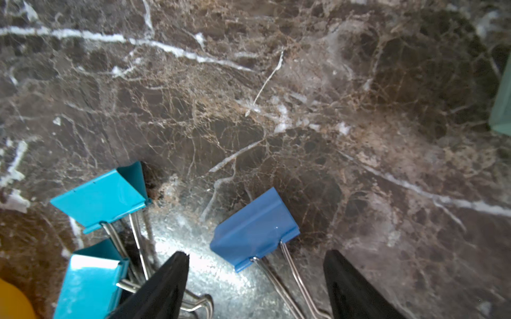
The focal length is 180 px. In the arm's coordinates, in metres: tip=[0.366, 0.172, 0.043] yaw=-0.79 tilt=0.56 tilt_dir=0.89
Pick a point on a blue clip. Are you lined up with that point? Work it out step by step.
Blue clip: at (254, 226)
Going straight down, the gripper lands at: (256, 247)
Error right in the picture: about -0.001 m
Error up in the picture: about 0.013 m
Picture right, in the arm's axes = (cos(yaw), sin(yaw)) = (cos(-0.79), sin(-0.79)) = (0.704, -0.710)
Picture up, in the arm's axes = (-sin(yaw), cos(yaw)) = (0.710, 0.704)
Move = error right * picture right + error up * picture up = -0.001 * (0.704, -0.710) + 0.013 * (0.710, 0.704) = (0.009, 0.010) m
New position = tip + move = (0.366, 0.172) + (0.009, 0.010) = (0.375, 0.182) m
Distance to move = sqrt(0.009^2 + 0.010^2) = 0.013 m
Lined up (within 0.02 m)? 0.013 < 0.02, so yes
